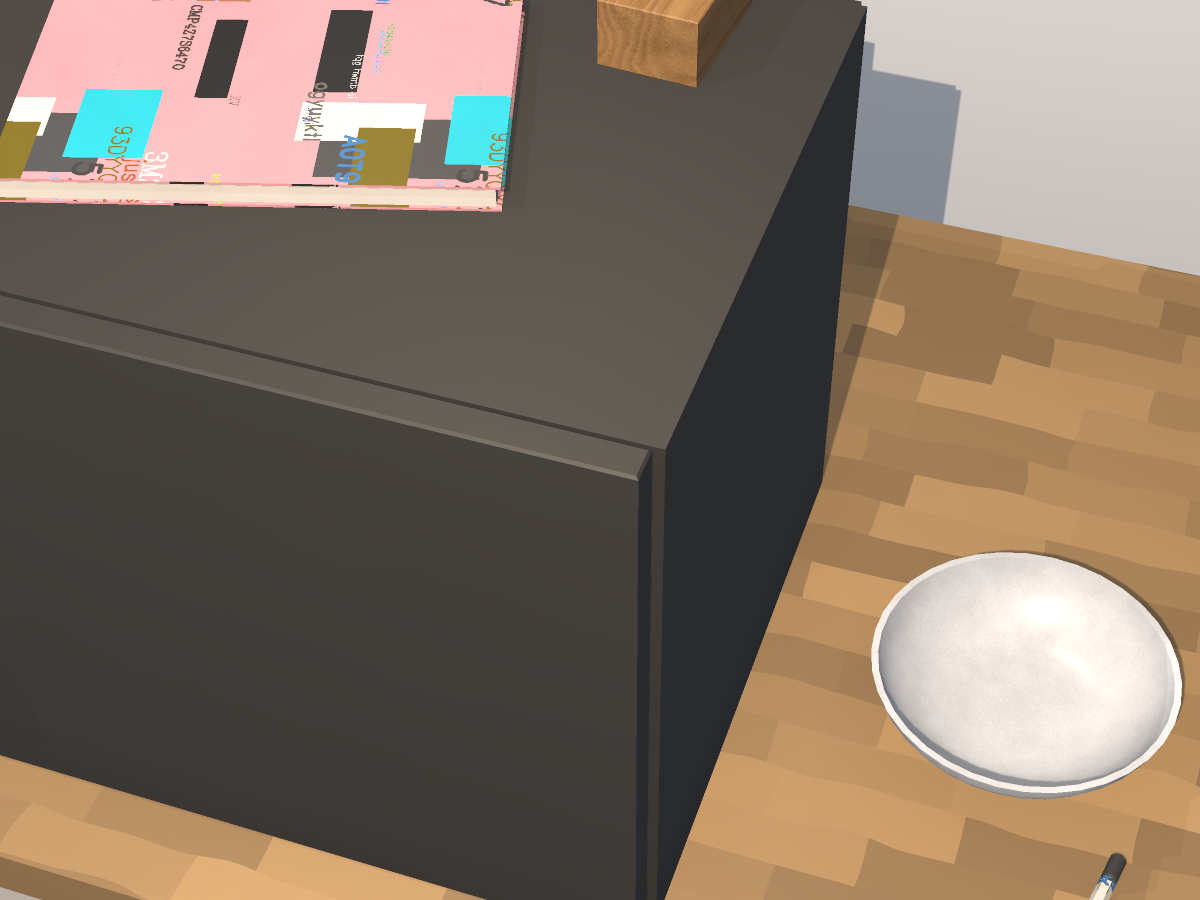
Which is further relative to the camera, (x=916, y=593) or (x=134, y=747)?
(x=916, y=593)

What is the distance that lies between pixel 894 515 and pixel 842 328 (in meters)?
0.136

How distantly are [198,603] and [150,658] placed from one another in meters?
0.052

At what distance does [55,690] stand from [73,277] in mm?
214

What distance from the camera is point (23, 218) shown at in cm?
76.0

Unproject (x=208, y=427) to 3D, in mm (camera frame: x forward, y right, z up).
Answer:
(722, -133, 8)

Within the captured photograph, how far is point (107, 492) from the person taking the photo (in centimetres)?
76.7

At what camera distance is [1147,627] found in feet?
3.078

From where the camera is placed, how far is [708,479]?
0.757 m

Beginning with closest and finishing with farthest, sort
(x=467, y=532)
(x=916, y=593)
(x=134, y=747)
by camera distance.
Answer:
(x=467, y=532) < (x=134, y=747) < (x=916, y=593)

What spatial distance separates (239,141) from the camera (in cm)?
77.3

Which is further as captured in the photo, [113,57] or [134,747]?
[134,747]

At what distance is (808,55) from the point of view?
2.713 ft

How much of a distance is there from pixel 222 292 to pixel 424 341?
0.248 ft

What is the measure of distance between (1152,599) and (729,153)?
344mm

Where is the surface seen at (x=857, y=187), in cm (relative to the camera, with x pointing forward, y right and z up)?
(159.3, 19.3, 19.7)

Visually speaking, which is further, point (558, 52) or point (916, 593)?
point (916, 593)

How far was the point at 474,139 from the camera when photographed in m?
0.773

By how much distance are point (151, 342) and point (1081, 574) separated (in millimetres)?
451

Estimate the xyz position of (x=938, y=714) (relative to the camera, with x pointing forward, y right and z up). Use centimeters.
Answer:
(93.9, 14.9, -11.7)

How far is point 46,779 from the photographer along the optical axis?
0.923m

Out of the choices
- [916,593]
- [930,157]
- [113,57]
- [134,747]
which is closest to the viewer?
[113,57]

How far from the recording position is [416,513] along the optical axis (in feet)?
2.349
